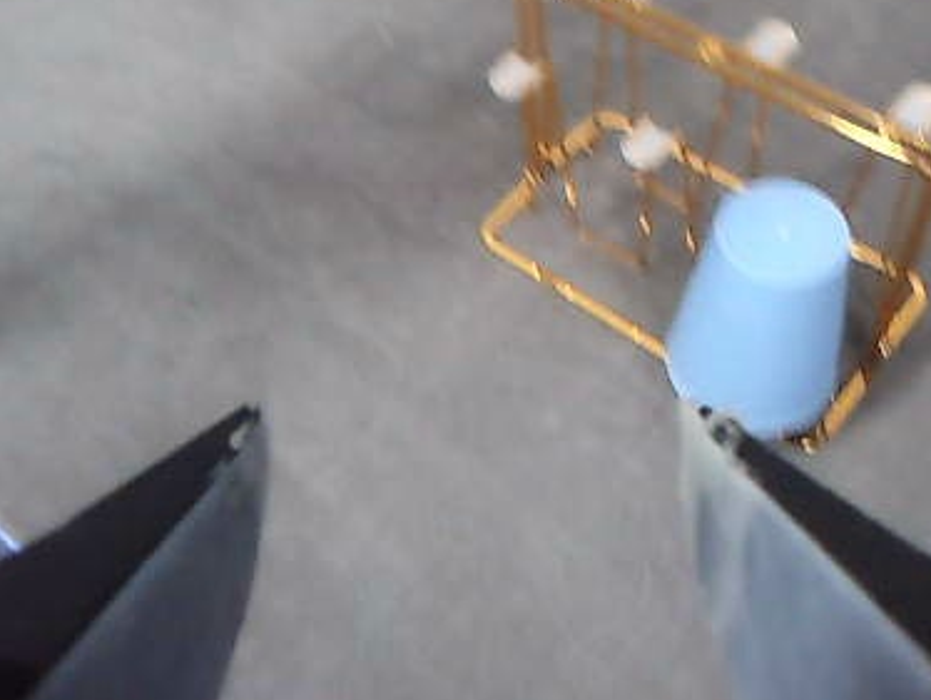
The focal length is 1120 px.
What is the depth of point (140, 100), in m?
0.757
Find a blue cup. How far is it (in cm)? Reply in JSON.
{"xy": [757, 327], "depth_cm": 48.0}
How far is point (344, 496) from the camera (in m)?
0.573
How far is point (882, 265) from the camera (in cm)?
63.3
